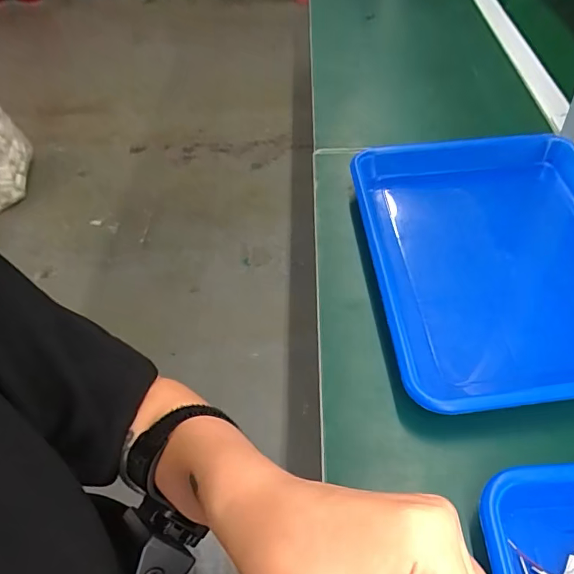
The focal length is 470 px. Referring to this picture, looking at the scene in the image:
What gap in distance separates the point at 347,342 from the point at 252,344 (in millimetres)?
979

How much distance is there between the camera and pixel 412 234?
1.540 feet

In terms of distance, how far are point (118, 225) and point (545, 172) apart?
145.8 cm

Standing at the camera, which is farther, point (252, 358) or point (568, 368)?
point (252, 358)

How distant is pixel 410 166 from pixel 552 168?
159mm

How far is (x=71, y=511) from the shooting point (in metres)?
0.23

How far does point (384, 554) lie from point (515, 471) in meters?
0.16

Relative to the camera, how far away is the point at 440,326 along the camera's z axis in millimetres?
378

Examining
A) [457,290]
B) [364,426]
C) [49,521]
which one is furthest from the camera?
[457,290]

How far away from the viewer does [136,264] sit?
1607 mm

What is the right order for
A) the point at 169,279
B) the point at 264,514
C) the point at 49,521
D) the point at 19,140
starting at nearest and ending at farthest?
1. the point at 264,514
2. the point at 49,521
3. the point at 169,279
4. the point at 19,140

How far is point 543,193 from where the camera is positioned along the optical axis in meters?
0.50

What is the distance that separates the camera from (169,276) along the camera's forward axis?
5.076ft

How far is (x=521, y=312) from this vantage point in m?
0.38

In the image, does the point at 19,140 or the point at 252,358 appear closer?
the point at 252,358

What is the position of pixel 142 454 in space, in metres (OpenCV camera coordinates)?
(-0.085, 0.101, 0.281)

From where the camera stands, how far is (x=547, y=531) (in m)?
0.25

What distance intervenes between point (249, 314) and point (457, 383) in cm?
107.7

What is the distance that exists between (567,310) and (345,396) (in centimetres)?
20.4

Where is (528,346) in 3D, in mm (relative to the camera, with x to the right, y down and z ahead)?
(197, 48, 355)

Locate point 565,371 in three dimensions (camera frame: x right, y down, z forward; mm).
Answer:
(219, 65, 335)

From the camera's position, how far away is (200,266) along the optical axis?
1.53 metres

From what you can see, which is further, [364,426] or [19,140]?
[19,140]
